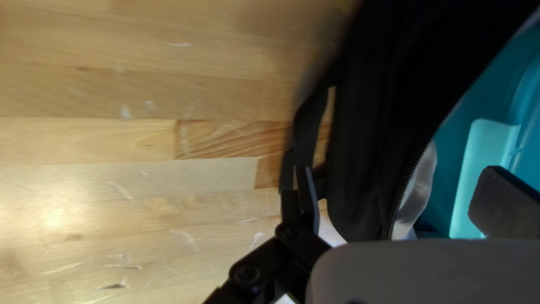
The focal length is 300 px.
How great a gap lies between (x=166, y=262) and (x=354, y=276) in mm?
196

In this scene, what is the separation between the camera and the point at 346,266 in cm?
7.5

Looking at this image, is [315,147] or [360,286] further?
[315,147]

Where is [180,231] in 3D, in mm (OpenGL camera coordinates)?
(-67, -56, -225)

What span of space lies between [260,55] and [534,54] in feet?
0.530

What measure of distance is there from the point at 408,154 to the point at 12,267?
0.841 ft

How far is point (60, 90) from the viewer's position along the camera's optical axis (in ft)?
0.519

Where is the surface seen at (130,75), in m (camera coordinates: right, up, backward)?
(-0.079, 0.047, -0.168)

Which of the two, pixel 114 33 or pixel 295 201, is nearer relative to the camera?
pixel 295 201

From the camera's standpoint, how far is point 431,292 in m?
0.067

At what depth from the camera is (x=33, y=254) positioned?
189 mm

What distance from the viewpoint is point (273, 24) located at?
0.617 feet

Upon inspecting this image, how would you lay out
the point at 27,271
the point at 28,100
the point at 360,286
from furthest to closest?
the point at 27,271 → the point at 28,100 → the point at 360,286

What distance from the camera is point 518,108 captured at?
0.178 metres

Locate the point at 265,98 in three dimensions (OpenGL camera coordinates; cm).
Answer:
(-0.2, 4.2, -20.7)

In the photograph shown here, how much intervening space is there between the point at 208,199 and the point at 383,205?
124mm

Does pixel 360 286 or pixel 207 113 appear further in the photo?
pixel 207 113

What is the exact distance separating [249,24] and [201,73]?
4.2 centimetres

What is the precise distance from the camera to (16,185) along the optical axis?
0.554ft

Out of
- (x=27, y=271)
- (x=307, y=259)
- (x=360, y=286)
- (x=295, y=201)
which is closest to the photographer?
(x=360, y=286)

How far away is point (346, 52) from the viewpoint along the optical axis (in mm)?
212

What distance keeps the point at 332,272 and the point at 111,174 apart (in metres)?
0.163

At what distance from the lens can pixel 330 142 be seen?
24.0 centimetres
